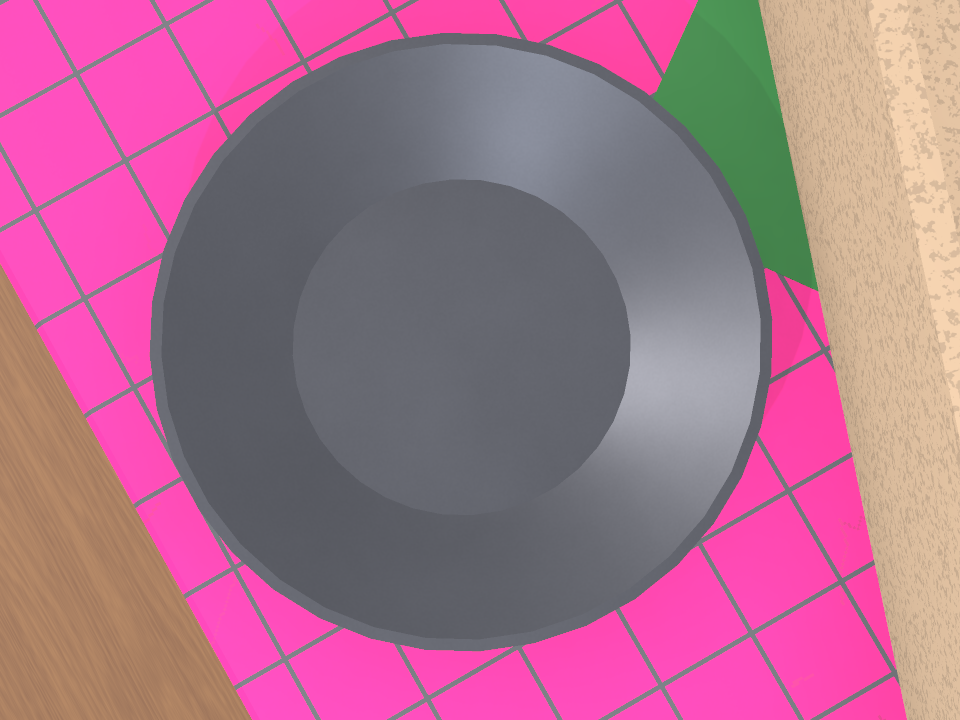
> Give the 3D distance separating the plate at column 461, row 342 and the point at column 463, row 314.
~0.007 meters.
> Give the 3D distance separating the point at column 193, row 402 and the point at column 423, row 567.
~0.073 meters.
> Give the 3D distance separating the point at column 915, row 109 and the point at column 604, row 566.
~0.152 meters.
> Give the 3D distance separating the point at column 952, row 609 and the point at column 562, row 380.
~0.128 meters.
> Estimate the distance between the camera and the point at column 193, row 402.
~0.537 meters.
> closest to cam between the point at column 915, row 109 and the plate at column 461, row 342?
The point at column 915, row 109.
